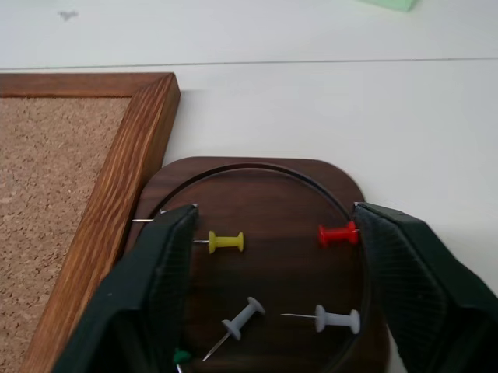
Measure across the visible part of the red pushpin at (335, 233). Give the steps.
Actual size ≈ 1.4 cm
Edge pixels: (318, 234), (358, 232)
Apparent size = √((358 − 318)² + (234 − 232)²) = 40 px
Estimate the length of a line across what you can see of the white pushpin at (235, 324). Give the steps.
Actual size ≈ 2.3 cm
Edge pixels: (206, 354), (258, 302)
Apparent size = √((258 − 206)² + (354 − 302)²) = 74 px
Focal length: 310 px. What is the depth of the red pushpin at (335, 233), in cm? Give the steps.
Depth = focal length × actual size ÷ apparent size = 310 × 1.4 ÷ 40 = 10.8 cm
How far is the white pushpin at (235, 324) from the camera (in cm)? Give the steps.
Depth = focal length × actual size ÷ apparent size = 310 × 2.3 ÷ 74 = 9.6 cm
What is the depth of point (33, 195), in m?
0.12
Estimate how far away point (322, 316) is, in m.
0.10
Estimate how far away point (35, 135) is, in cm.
14.3
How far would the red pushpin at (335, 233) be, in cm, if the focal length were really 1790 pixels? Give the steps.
Depth = focal length × actual size ÷ apparent size = 1790 × 1.4 ÷ 40 = 62.6 cm
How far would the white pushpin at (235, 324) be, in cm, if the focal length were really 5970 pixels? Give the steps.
Depth = focal length × actual size ÷ apparent size = 5970 × 2.3 ÷ 74 = 185.6 cm
